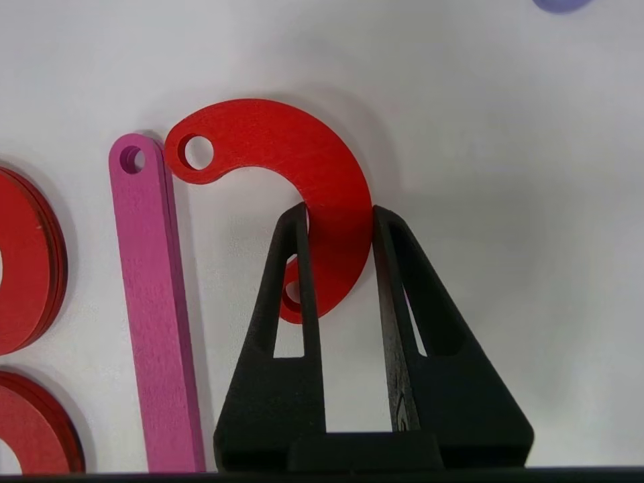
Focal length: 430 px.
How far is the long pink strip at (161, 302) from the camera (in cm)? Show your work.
Physical size ≈ 2.0 cm
Endpoints: (127, 307), (186, 300)
Apparent size = √((186 - 127)² + (307 - 300)²) = 59 px
Distance = focal length · physical size / apparent size = 430 · 2.0 / 59 = 14.6 cm
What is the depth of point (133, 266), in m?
0.143
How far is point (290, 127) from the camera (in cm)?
12.1
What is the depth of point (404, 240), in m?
0.107
